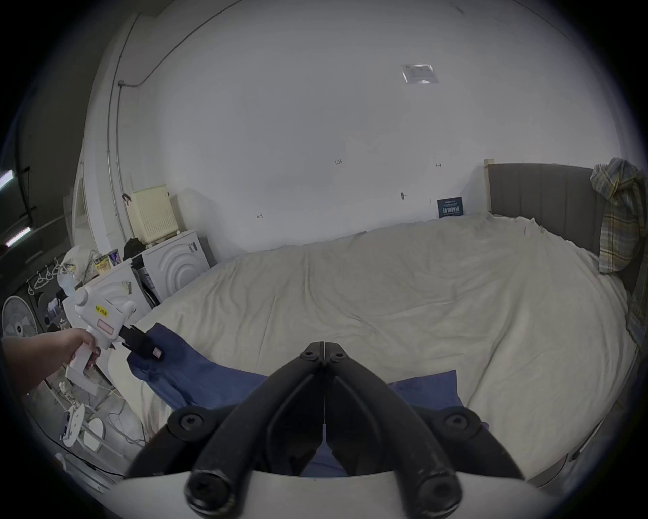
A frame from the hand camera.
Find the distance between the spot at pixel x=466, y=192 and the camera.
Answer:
Its depth is about 93.6 centimeters.
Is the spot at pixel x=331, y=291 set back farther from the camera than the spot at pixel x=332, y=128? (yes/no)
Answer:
No
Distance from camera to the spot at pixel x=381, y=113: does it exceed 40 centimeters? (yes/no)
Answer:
Yes
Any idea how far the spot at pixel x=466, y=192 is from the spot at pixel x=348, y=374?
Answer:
About 131.8 centimeters apart.
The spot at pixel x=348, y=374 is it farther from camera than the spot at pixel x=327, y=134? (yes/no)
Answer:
No
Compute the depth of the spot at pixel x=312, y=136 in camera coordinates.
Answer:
Roughly 102.5 centimeters from the viewpoint.
